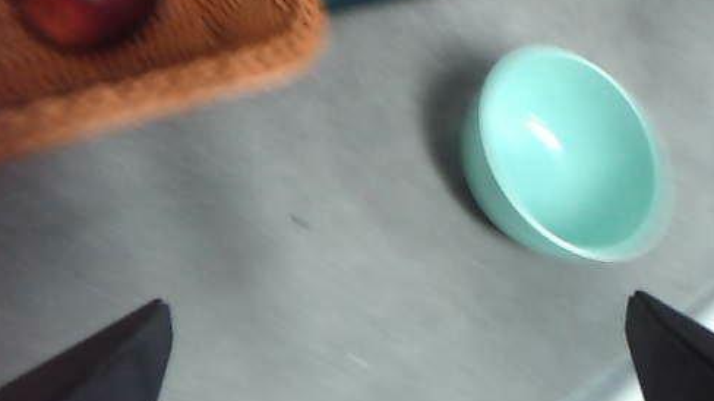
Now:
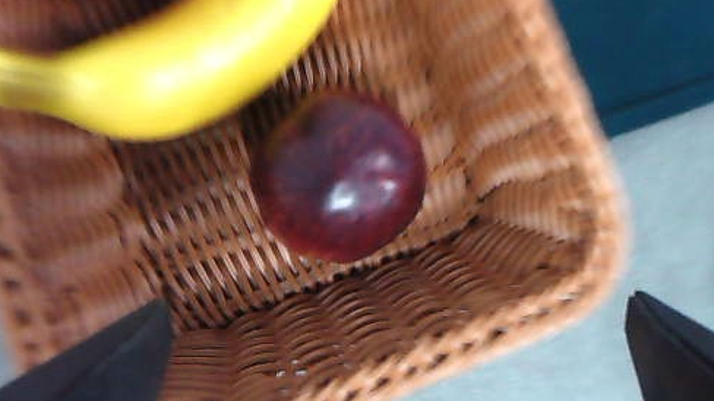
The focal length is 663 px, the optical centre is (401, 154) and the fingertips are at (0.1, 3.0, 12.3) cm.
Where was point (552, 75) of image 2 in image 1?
out of view
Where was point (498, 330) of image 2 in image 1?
[222, 65]
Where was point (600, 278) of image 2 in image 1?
[303, 39]
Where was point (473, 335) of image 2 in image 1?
[200, 67]
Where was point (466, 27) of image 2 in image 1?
out of view
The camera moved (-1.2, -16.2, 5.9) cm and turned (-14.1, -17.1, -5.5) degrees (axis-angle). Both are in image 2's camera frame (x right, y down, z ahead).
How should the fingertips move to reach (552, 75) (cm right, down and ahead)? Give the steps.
Same point in image 1: out of view, so can't triangulate
Estimated depth ≈ 23.2 cm
Right of the camera = (x - centre x) · depth / focal length = (552 - 401) · 23.2 / 663 = 5.3 cm
Down from the camera = (y - centre y) · depth / focal length = (75 - 154) · 23.2 / 663 = -2.8 cm
From the fingertips = (right, down, depth) - fingertips = (5.3, -2.8, 23.2) - (0.1, 3.0, 12.3) = (5.2, -5.8, 10.9) cm
Between the fingers? no
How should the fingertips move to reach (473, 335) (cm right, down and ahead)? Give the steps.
Same point in image 1: (200, 67)
Lens distortion: small
Corrected for the turn = (200, 67) rotated by (14.1, 17.1, 5.5) degrees = (415, -112)
Parallax in y = -112 - 335 = -447 px
Pixels from centre = -112 - 154 = -266 px
Depth = (focal length · move down - pixels from centre · move ahead) / parallax = (663 · (-16.2) - (-266) · 5.9) / (-447) = (-10740.6 - (-1569.4)) / (-447) = -9171.2 / (-447) = 20.5 cm
Right of the camera = (x - centre x) · depth / focal length = (473 - 401) · 20.5 / 663 = 2.2 cm
Down from the camera = (y - centre y) · depth / focal length = (335 - 154) · 20.5 / 663 = 5.6 cm
From the fingertips = (right, down, depth) - fingertips = (2.2, 5.6, 20.5) - (0.1, 3.0, 12.3) = (2.1, 2.6, 8.2) cm
Between the fingers? no
